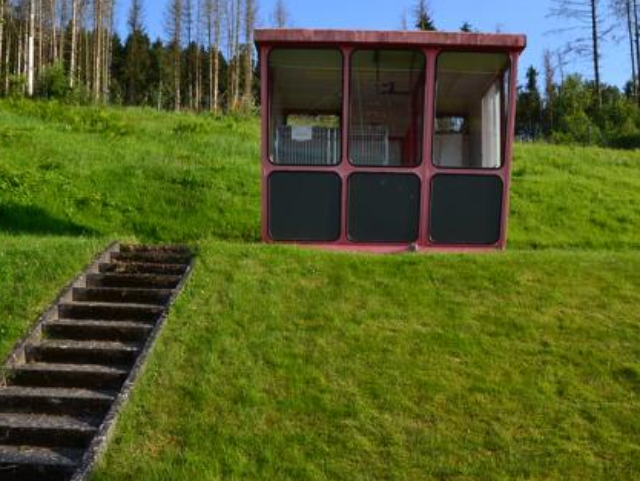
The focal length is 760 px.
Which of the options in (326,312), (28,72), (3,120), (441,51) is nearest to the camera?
(326,312)

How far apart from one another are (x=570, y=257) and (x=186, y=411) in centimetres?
582

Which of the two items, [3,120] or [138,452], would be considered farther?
[3,120]

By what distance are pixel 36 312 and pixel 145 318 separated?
108 centimetres

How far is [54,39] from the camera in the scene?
45531 mm

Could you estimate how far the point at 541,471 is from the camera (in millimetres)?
5697

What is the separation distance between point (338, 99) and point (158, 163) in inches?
242

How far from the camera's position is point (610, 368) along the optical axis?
7.06m

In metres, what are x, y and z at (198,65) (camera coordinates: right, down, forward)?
(-8.37, -12.10, 53.31)

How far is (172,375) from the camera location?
22.4ft

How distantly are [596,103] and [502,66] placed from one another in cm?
3371

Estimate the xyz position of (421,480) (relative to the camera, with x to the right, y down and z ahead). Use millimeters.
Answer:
(750, 1773, 5616)

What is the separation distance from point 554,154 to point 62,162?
13.5 meters

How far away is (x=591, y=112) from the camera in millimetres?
41533

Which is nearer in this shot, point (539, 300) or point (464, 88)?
point (539, 300)

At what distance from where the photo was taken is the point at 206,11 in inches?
2133

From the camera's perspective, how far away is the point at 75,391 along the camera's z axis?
6.83 meters

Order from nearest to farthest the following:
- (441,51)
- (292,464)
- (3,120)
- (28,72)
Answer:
1. (292,464)
2. (441,51)
3. (3,120)
4. (28,72)

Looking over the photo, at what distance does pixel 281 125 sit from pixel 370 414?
551 cm

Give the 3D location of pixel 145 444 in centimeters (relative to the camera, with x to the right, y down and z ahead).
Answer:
(-136, 159, 597)

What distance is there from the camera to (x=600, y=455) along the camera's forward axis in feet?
19.3

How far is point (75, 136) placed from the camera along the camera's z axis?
18818mm

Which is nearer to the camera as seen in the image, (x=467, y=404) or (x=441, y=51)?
(x=467, y=404)
